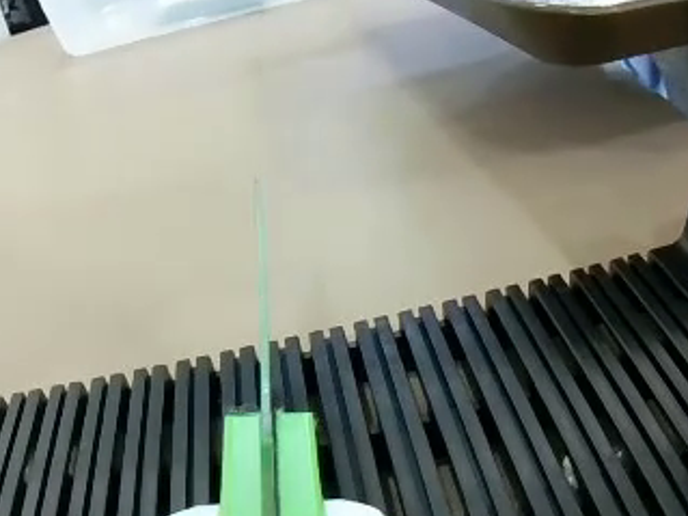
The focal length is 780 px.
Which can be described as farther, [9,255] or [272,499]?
[9,255]

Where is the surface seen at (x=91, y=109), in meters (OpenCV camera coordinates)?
(-0.201, -0.120, 0.592)

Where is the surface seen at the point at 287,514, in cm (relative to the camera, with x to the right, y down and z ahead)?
(-0.9, 4.2, 12.2)

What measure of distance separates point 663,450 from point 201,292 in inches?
8.23

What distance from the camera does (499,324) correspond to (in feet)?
0.844

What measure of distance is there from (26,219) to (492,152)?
272mm

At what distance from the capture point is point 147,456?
0.739 feet

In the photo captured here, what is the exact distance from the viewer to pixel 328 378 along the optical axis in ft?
0.802

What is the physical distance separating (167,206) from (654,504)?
30.7 cm

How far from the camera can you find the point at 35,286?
0.366 meters

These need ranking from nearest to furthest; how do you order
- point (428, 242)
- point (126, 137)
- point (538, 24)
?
point (538, 24) < point (428, 242) < point (126, 137)

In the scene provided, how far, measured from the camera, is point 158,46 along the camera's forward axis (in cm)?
71.3

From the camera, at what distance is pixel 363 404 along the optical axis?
0.786 feet

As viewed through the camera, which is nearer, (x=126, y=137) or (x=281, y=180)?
(x=281, y=180)

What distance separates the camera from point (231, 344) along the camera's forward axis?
30.1 centimetres

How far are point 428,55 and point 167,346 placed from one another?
33.4cm

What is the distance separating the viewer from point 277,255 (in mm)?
353

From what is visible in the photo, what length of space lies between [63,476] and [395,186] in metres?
0.226

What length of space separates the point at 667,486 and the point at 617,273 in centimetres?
9.8

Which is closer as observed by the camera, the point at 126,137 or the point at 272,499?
the point at 272,499

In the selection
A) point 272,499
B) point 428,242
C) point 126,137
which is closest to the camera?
point 272,499

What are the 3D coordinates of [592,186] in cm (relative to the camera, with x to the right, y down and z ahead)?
(11.9, -3.3, 35.8)

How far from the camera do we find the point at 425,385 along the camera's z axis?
0.237 meters
